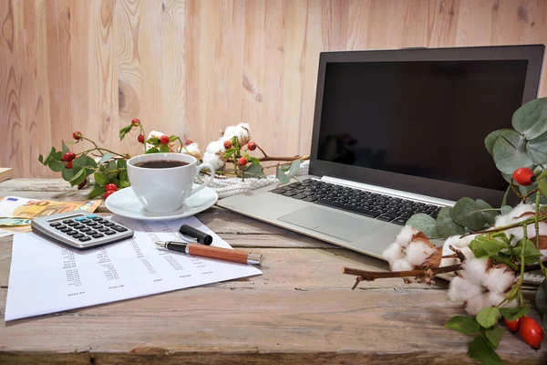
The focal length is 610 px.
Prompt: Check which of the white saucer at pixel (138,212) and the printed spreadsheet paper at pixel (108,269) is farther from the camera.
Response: the white saucer

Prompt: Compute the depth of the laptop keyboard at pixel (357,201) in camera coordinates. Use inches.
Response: 31.3 in

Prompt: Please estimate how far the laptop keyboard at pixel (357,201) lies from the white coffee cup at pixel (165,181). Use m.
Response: 0.248 m

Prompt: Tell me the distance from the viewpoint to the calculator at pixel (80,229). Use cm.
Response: 68.7 cm

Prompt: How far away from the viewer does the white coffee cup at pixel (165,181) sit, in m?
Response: 0.733 m

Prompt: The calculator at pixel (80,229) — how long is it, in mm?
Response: 115 mm

